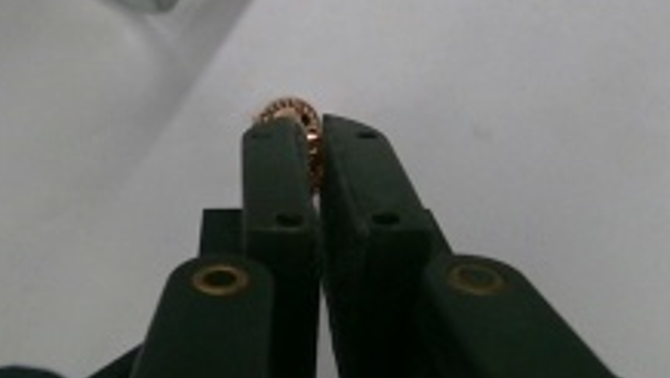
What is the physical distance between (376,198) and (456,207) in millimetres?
59

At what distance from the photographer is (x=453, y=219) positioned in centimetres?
14.1

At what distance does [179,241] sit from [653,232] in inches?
3.79

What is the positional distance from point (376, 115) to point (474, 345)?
3.25 inches

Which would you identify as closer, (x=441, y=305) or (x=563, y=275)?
(x=441, y=305)

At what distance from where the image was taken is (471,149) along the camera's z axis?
0.470 ft

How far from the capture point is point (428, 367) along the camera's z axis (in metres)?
0.078

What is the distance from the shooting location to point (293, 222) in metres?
0.082

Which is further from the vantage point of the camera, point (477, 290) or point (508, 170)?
point (508, 170)

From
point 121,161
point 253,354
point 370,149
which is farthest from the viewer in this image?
point 121,161

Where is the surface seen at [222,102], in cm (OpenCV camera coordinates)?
(-2.4, -1.8, 13.7)

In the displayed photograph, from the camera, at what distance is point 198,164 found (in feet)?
0.444

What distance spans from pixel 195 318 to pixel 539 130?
10.1cm

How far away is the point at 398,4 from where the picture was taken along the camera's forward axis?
144 millimetres

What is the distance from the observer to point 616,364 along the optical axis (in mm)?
143

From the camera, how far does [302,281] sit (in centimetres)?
8.1

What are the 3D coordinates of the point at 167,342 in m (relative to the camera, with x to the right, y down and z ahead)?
(-0.016, 0.014, 0.062)

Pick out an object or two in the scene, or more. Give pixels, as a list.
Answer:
- tiny gold ring (290, 112)
